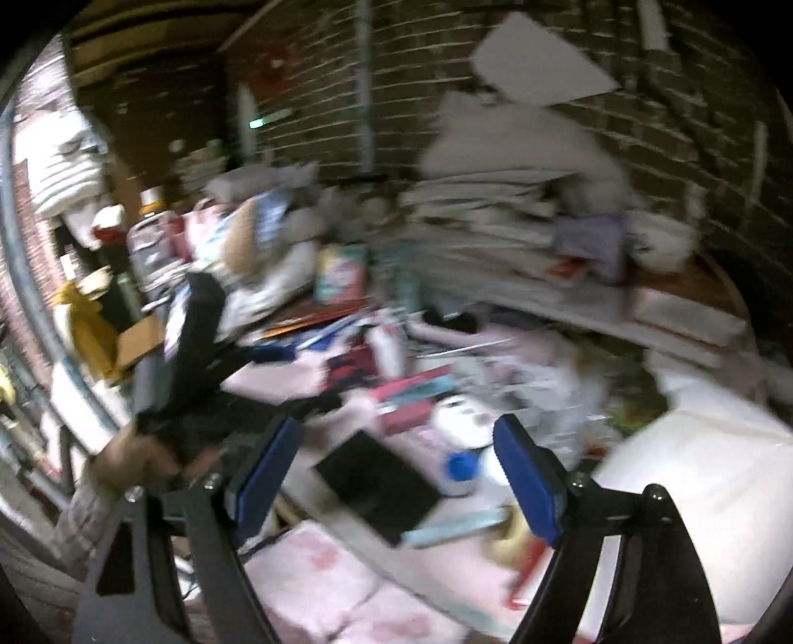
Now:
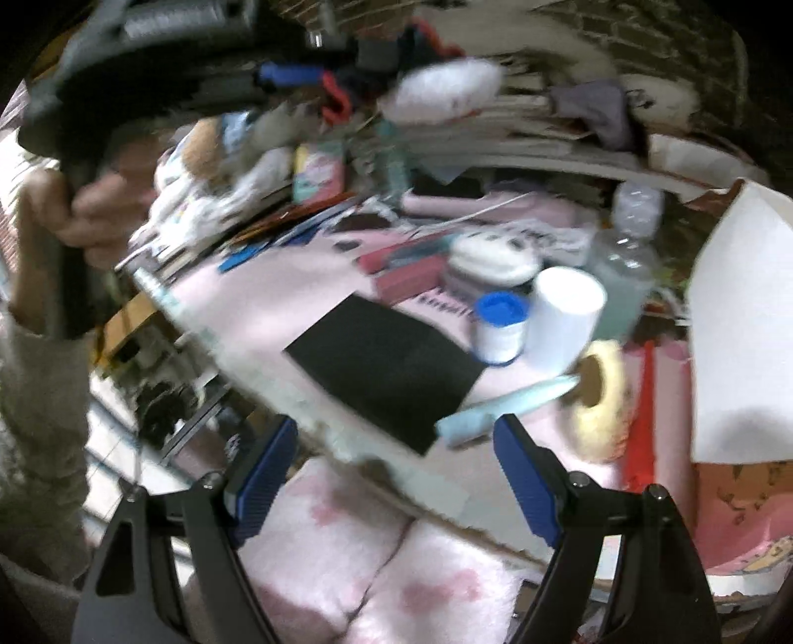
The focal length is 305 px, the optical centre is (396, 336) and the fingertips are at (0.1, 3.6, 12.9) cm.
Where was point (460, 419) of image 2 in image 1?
[421, 533]
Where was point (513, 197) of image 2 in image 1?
[504, 336]
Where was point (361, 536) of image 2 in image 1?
[346, 581]
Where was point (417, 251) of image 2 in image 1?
[414, 389]
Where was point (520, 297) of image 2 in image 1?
[478, 455]
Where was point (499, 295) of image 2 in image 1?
[463, 455]
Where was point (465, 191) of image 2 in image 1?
[464, 323]
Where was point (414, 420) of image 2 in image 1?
[392, 528]
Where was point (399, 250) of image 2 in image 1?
[400, 389]
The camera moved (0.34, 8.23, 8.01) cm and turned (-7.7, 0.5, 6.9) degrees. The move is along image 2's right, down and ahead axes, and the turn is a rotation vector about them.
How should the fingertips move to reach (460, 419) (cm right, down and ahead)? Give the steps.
In image 1: (421, 533)
Lens distortion: too large to triangulate
Depth by eye ≈ 13.6 cm
Right of the camera ≈ 3.0 cm
Down from the camera ≈ 3.9 cm
Offset = (right, down, depth) - fingertips = (3.0, 3.9, 13.6) - (0.1, 3.6, 12.9) = (2.9, 0.3, 0.7) cm
If I closed now, would that point be between the fingertips? maybe
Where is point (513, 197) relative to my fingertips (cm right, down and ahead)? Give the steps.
In image 1: (504, 336)
Lens distortion: too large to triangulate
Depth by eye ≈ 28.0 cm
Right of the camera ≈ 12.3 cm
Down from the camera ≈ -14.6 cm
Offset = (right, down, depth) - fingertips = (12.3, -14.6, 28.0) - (0.1, 3.6, 12.9) = (12.2, -18.2, 15.1) cm
If I closed now, would that point be between the fingertips? no
